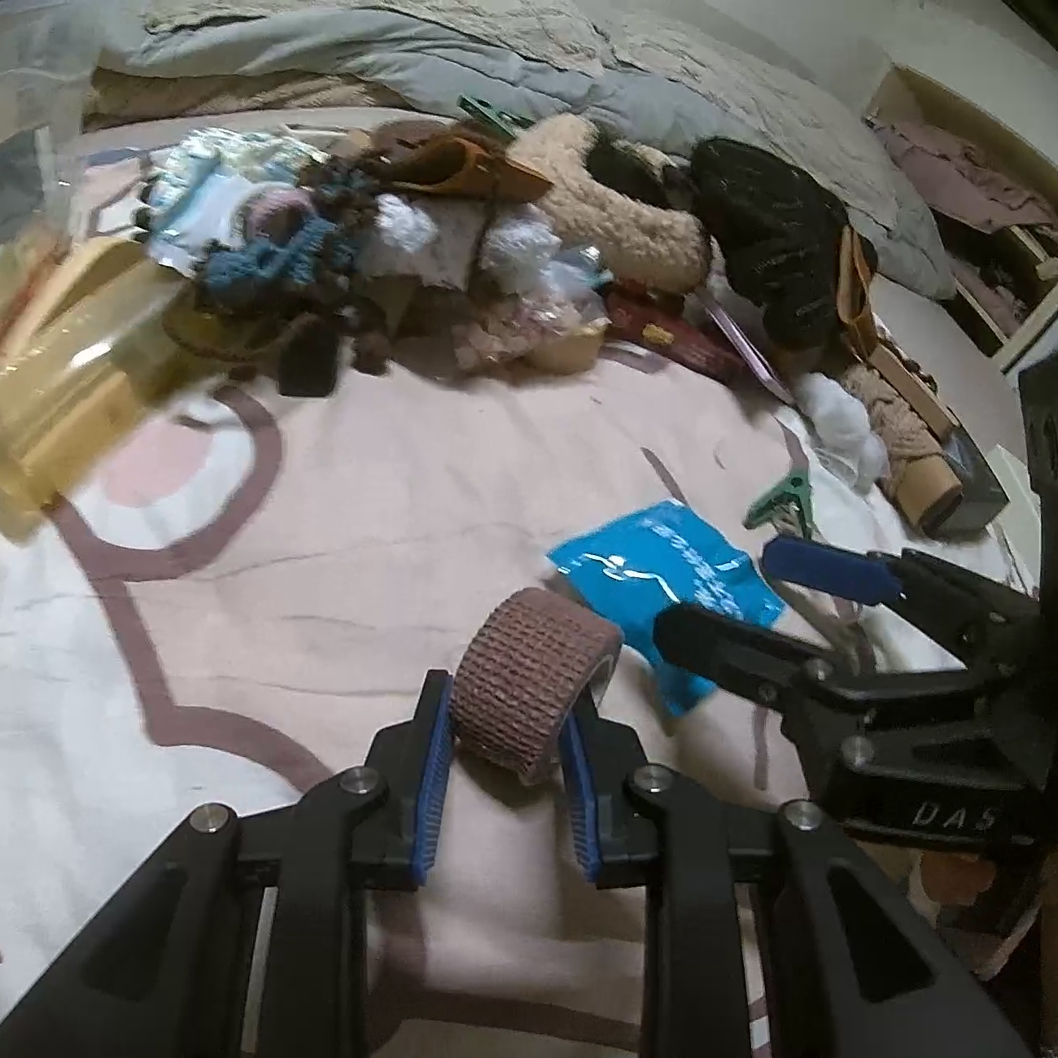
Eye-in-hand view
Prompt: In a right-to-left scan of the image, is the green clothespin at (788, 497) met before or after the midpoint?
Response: Before

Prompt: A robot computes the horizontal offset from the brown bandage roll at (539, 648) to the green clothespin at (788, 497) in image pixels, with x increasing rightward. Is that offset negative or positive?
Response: Positive

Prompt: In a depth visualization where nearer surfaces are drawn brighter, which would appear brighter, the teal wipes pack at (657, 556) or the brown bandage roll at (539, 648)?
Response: The brown bandage roll

